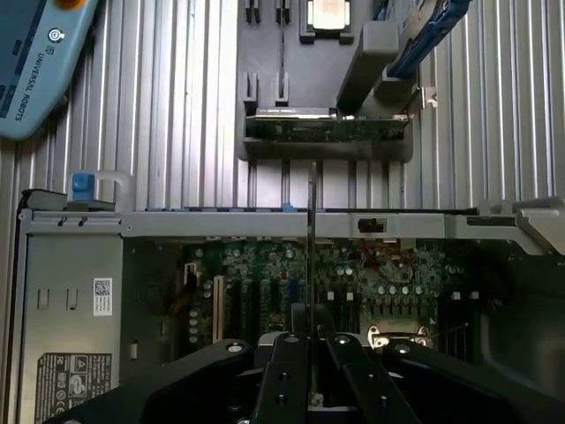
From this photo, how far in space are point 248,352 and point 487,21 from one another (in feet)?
1.669

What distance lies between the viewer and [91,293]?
23.7 cm

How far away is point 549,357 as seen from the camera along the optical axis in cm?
28.7

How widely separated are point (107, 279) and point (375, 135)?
286 mm

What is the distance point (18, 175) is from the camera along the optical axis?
16.05 inches

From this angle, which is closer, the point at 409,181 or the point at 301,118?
the point at 301,118

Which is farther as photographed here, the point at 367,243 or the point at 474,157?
the point at 474,157

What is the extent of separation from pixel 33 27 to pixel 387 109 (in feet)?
1.357

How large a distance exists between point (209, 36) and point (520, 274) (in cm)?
42.7

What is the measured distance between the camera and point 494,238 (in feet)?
0.838

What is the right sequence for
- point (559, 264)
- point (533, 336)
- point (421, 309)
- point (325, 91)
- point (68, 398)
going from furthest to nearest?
point (325, 91) > point (421, 309) > point (533, 336) > point (559, 264) > point (68, 398)

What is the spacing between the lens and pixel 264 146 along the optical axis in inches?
15.34

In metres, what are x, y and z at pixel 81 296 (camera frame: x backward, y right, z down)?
(-0.237, -0.138, 0.055)

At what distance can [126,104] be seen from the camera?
41.6 cm

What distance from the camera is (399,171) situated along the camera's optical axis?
41.3 cm

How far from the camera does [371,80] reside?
1.105ft

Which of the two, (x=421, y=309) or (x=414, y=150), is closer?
(x=421, y=309)

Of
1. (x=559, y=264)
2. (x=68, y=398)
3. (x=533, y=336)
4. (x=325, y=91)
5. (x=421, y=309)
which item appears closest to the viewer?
(x=68, y=398)

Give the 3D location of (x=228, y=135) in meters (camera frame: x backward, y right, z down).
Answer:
(-0.414, -0.064, -0.096)

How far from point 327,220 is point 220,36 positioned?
308 mm

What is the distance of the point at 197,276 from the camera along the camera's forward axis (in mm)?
371

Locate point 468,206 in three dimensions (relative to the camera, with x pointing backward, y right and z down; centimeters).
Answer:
(-40.8, 22.0, -1.2)

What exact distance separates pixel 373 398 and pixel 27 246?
25.6 cm
